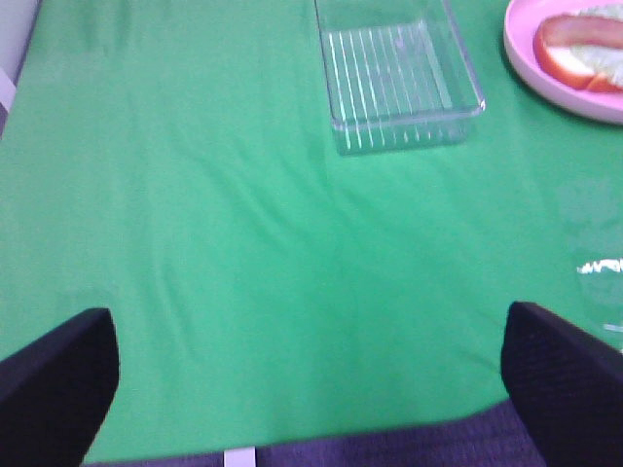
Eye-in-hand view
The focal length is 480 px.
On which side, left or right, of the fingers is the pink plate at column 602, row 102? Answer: Right, that's it.
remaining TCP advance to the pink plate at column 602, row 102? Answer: That'd be 13.1 in.
